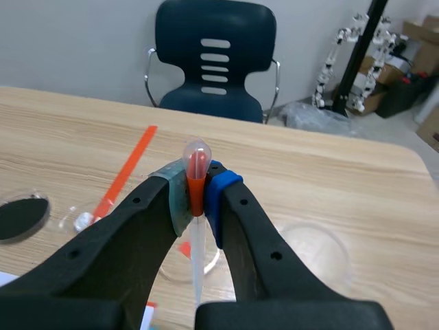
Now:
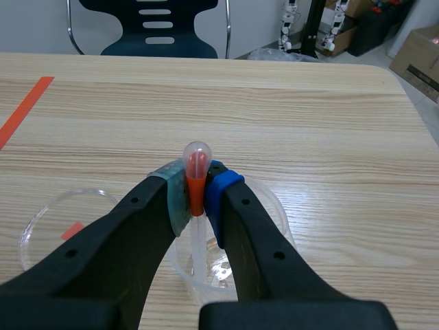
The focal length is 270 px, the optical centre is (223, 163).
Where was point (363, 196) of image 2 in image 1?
[391, 250]
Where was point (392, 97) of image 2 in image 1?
[417, 175]
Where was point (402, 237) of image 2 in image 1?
[420, 285]
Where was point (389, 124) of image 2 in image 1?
[413, 196]
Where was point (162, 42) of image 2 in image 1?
[215, 93]
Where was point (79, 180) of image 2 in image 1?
hidden
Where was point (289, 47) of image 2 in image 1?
[322, 104]
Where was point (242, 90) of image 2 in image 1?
[299, 155]
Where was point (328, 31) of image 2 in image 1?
[359, 93]
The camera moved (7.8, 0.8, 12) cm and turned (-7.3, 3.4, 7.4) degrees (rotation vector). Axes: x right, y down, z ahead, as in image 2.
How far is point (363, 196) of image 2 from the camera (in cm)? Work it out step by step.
In image 1: (391, 250)
Lens distortion: small
With the camera's turn undone = (391, 250) rotated by (7.3, -3.4, -7.4) degrees = (372, 191)
Shift in x = 372 − 363 = 9 px, too small to triangulate
Estimated depth ≈ 27.9 cm
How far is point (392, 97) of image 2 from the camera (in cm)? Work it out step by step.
In image 1: (417, 175)
Lens distortion: small
With the camera's turn undone = (417, 175) rotated by (7.3, -3.4, -7.4) degrees = (393, 117)
Shift in y = 117 − 97 = 20 px
Pixels from centre = 117 − 163 = -46 px
Depth = (focal length × move down − pixels from centre × move ahead) ÷ shift = (270 × 0.8 − (-46) × 12) ÷ 20 = (216 − (-552)) ÷ 20 = 768 ÷ 20 = 38.4 cm
